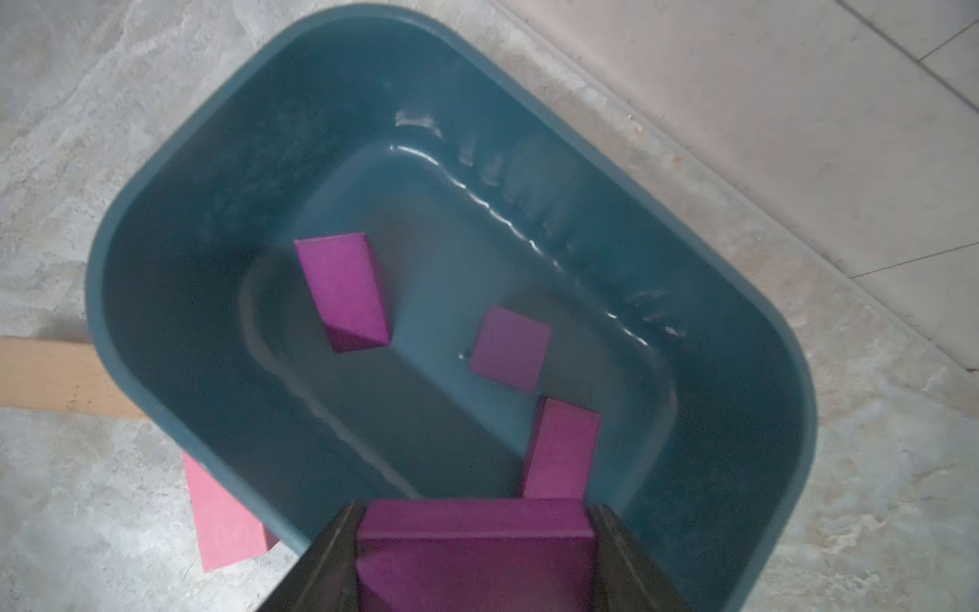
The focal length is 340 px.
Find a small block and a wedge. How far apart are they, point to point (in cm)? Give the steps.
Small block: at (510, 347), depth ≈ 15.6 cm
Wedge: at (344, 288), depth ≈ 16.1 cm
Offset in the image plane ≈ 8.1 cm
Depth offset = 16.1 − 15.6 = 0.5 cm
Total distance = √(offset in the image plane² + depth offset²) = √(8.1² + 0.5²) = 8.1 cm
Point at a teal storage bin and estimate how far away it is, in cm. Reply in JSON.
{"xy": [211, 174], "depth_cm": 13.3}
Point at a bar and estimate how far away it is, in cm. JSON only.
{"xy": [562, 450], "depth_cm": 16.7}
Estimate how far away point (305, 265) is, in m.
0.155
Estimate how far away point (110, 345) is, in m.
0.112
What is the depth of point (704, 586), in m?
0.125
